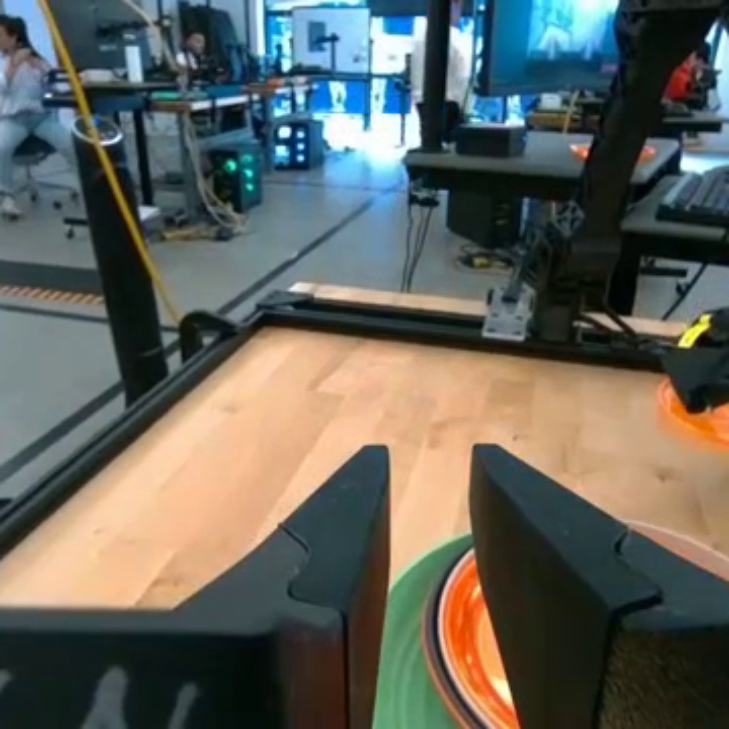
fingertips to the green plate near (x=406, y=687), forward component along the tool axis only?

~15.6 cm

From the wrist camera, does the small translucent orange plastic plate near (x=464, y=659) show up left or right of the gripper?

right

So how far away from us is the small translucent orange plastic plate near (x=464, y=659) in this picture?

~33.5 cm

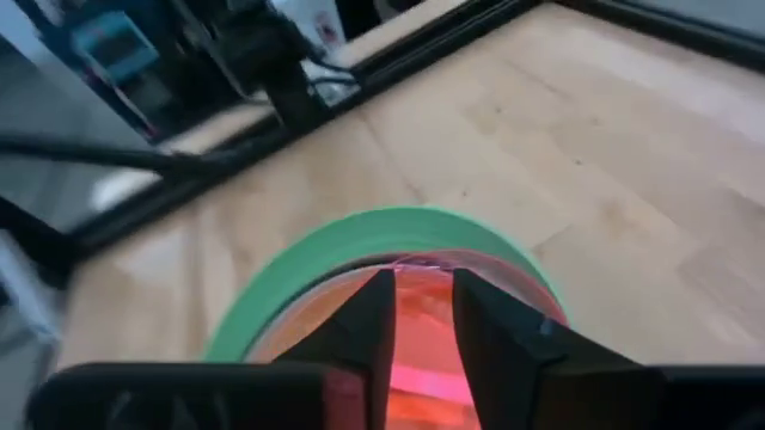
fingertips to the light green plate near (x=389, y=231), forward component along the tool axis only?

~17.8 cm

